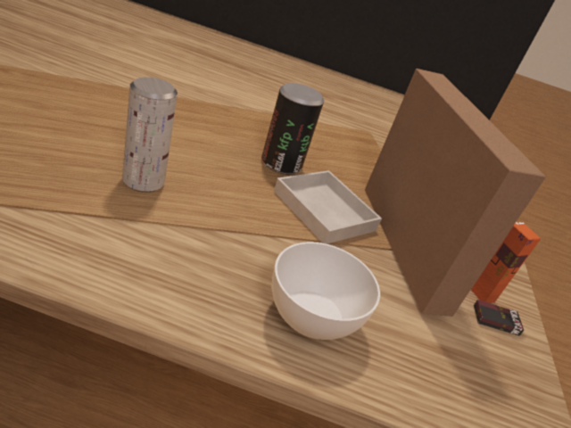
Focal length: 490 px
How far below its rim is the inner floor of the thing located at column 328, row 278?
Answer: roughly 2.1 in
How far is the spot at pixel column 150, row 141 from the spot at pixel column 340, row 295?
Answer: roughly 11.1 in
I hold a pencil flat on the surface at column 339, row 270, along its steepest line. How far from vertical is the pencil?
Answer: roughly 16 degrees
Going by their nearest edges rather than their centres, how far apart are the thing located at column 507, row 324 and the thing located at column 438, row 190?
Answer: roughly 1.3 in
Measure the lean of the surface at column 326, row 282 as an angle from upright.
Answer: roughly 35 degrees
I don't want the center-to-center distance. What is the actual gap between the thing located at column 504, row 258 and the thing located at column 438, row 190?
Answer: roughly 2.0 in
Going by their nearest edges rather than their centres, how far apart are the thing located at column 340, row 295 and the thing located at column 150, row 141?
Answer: roughly 7.9 in
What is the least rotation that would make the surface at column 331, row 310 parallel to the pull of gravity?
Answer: roughly 90 degrees
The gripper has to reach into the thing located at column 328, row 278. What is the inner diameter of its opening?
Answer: roughly 4.2 in
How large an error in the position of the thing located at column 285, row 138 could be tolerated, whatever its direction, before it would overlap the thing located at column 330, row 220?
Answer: roughly 1.1 in
